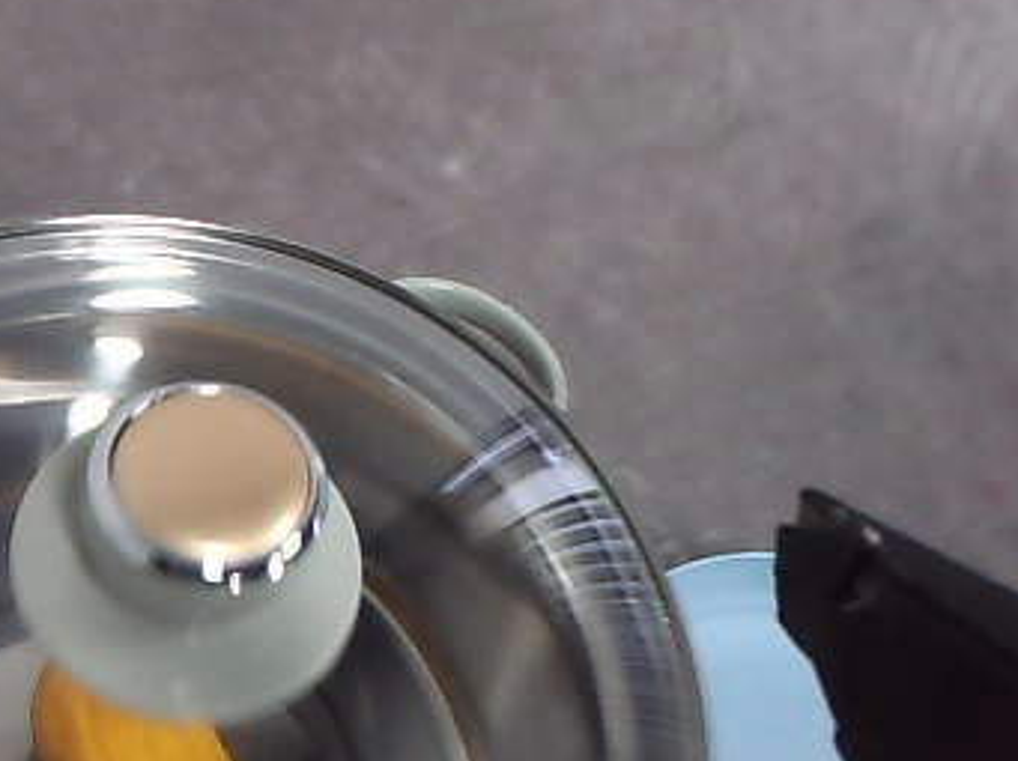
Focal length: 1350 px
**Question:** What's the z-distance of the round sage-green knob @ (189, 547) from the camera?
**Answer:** Depth: 24.7 centimeters.

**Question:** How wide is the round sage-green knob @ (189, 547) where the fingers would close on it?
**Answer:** 6.4 centimeters or so.

